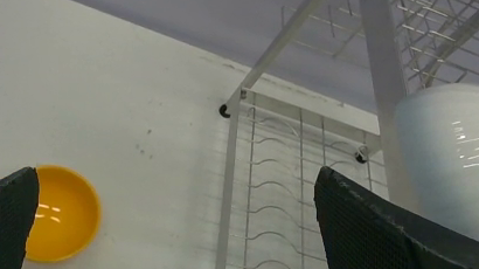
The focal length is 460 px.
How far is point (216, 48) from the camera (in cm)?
81.3
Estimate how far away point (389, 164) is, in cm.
29.9
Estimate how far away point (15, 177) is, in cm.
13.8
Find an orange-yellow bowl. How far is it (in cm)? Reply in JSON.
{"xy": [68, 213], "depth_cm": 53.0}
